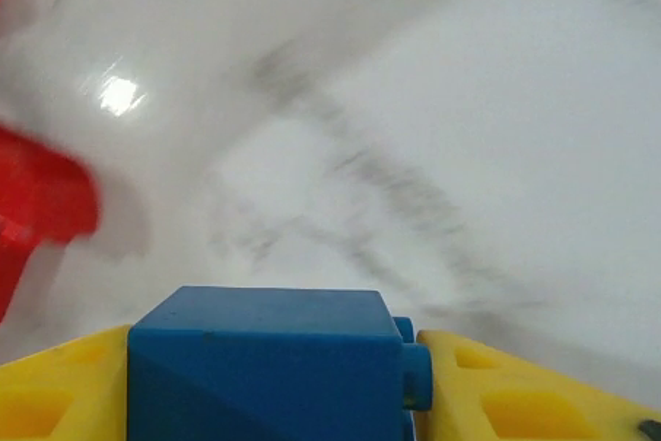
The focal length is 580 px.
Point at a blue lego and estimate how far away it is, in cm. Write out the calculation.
Location: (261, 387)
Opposite edges: (127, 386), (431, 386)
Apparent size = 431 - 127 = 304 px
Physical size ≈ 4.2 cm
Distance from the camera = focal length × physical size / apparent size = 580 × 4.2 / 304 = 8.0 cm
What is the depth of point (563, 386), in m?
0.07
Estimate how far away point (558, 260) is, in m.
0.15
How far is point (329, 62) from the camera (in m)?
0.16
